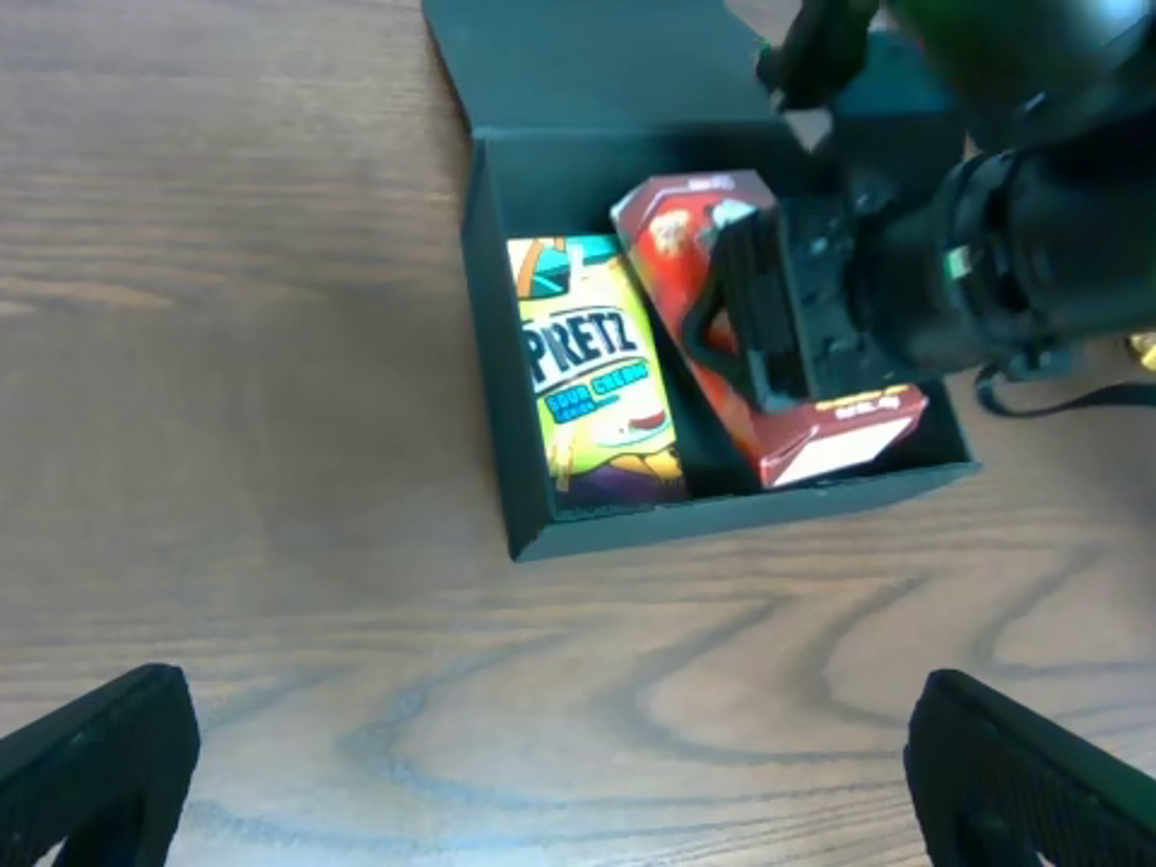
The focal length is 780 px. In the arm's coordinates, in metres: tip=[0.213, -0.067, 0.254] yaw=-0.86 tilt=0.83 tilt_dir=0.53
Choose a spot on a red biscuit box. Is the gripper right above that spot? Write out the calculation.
Red biscuit box: pixel (682, 239)
Spot straight below the gripper: (423, 722)
Gap right in the picture ≈ 0.098 m
Gap up in the picture ≈ 0.203 m
Picture right, in the arm's axes = (cos(yaw), sin(yaw)) = (cos(-0.86), sin(-0.86)) = (0.652, -0.758)
Picture up, in the arm's axes = (-sin(yaw), cos(yaw)) = (0.758, 0.652)
Move = gap right * picture right + gap up * picture up = 0.098 * (0.652, -0.758) + 0.203 * (0.758, 0.652) = (0.218, 0.058) m
Goal = tip + move = (0.213, -0.067) + (0.218, 0.058) = (0.431, -0.009) m
Length of the move = sqrt(0.218^2 + 0.058^2) = 0.226 m
Lined up (within 0.02 m)? 0.226 >= 0.02, so no
